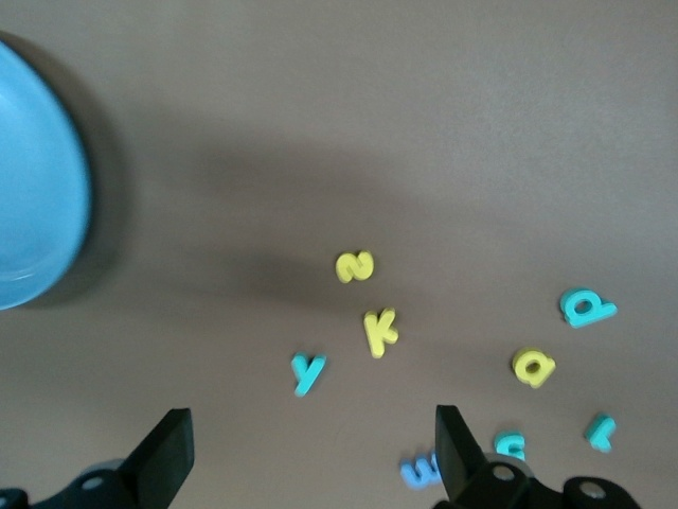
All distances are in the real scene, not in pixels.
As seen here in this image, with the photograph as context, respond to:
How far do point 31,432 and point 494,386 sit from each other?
394mm

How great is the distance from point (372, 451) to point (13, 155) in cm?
34.4

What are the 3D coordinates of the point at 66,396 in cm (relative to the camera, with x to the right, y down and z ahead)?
(-23.3, 11.5, 34.3)

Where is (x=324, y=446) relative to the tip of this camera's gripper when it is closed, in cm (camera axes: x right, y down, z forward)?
(-0.4, 9.2, 17.1)

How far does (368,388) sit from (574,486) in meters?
0.227

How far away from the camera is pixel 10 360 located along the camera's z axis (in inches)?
13.27

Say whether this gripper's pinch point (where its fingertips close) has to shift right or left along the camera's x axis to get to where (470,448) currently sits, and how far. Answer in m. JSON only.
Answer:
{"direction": "right", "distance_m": 0.047}

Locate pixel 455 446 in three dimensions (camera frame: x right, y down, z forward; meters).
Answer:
(0.033, 0.056, 0.121)

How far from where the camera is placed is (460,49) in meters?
0.245

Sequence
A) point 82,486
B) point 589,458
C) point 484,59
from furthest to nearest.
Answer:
point 589,458 → point 484,59 → point 82,486

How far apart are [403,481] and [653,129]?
31.2 centimetres

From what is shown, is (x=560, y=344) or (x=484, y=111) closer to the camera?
(x=484, y=111)

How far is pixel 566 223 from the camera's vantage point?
0.883 ft

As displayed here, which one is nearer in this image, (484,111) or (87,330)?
(484,111)

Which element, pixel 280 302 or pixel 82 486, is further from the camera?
pixel 280 302

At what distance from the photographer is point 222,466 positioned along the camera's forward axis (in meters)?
0.350

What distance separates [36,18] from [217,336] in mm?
240

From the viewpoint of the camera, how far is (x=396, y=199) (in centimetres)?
27.4

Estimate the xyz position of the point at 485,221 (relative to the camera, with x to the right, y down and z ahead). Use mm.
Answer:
(96, -25, 273)

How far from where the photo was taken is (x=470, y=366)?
0.304 metres

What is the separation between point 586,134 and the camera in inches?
9.95

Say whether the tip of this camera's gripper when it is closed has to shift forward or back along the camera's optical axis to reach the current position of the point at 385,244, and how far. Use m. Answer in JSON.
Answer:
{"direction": "forward", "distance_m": 0.119}

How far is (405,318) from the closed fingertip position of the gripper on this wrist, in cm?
14.6

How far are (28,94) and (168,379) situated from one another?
0.223m

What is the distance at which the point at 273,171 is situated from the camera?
27.5 cm

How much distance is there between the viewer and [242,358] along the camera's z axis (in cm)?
31.8

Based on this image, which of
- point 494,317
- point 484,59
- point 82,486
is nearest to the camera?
point 82,486
